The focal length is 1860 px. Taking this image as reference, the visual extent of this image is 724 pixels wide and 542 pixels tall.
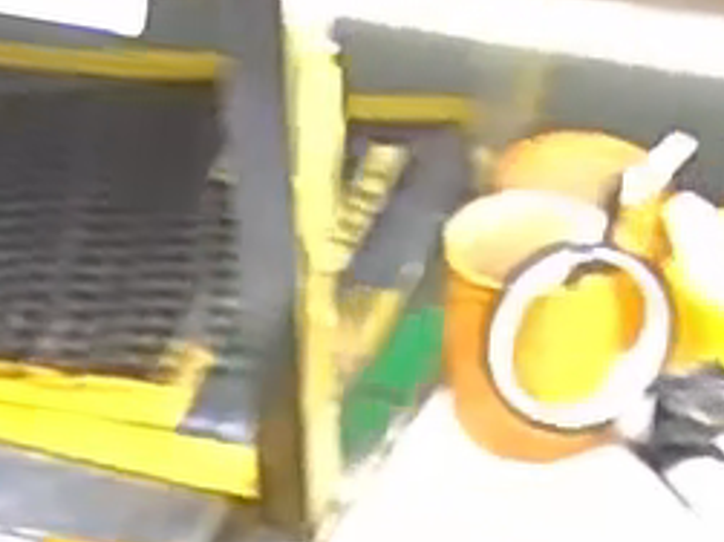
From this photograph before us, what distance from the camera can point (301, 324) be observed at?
79.3 centimetres

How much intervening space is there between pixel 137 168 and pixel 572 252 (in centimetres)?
37.7

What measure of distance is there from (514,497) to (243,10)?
29.6 cm

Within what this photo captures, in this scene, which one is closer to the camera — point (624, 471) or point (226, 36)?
point (226, 36)

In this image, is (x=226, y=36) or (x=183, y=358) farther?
(x=183, y=358)

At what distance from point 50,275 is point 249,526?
260 millimetres

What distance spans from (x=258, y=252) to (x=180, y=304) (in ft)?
0.91

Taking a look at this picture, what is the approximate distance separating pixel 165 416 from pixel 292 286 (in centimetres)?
19.0

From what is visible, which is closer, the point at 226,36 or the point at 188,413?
the point at 226,36

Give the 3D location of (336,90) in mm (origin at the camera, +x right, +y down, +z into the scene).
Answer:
(-11, -73, 751)

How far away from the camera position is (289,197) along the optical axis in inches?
29.79

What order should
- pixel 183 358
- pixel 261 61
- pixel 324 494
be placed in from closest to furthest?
1. pixel 261 61
2. pixel 324 494
3. pixel 183 358

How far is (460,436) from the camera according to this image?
3.036 feet

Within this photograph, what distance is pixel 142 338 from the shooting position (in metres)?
1.00

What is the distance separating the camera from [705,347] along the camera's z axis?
941 millimetres

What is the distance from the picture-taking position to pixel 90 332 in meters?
1.01

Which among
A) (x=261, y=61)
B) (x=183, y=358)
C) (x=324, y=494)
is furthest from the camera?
(x=183, y=358)

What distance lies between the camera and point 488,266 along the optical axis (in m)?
0.86

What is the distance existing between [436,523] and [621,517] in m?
0.09

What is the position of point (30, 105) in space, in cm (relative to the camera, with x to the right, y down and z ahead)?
(-22.1, -11.1, 122.3)

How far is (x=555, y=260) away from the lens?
0.86m

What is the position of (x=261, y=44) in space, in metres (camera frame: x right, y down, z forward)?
(-0.039, -0.088, 0.724)

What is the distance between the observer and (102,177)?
1147 mm
